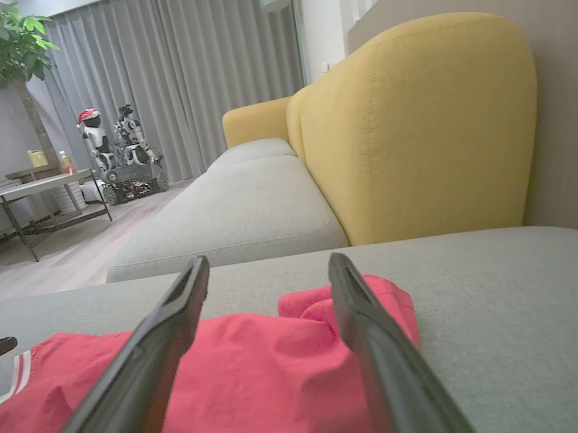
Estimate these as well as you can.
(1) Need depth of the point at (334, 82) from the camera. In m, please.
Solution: 0.69
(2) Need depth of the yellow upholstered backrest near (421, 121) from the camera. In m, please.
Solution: 0.50
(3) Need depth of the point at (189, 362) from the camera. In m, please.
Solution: 0.19
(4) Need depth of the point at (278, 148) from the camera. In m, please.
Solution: 1.96
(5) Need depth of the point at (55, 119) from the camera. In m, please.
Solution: 3.32
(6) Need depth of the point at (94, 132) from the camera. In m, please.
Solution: 3.22
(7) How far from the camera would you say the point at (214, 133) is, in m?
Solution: 3.63
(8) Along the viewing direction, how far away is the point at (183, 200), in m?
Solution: 0.95
